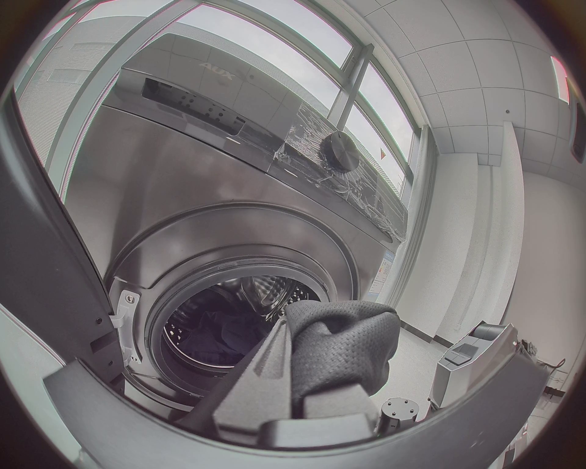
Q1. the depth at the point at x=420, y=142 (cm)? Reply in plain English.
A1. In camera coordinates, the point at x=420, y=142 has a depth of 166.4 cm.

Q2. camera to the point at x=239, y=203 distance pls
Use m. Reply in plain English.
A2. The point at x=239, y=203 has a depth from the camera of 0.162 m.

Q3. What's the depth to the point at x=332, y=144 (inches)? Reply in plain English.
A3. The estimated depth of the point at x=332, y=144 from the camera is 7.1 in.

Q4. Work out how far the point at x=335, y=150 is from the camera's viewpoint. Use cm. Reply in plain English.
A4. In this image, the depth of the point at x=335, y=150 is roughly 18.3 cm.

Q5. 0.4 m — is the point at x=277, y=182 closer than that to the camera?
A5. yep

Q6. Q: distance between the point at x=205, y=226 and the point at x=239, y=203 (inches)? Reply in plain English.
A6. The distance separating the point at x=205, y=226 and the point at x=239, y=203 is roughly 1.7 in.

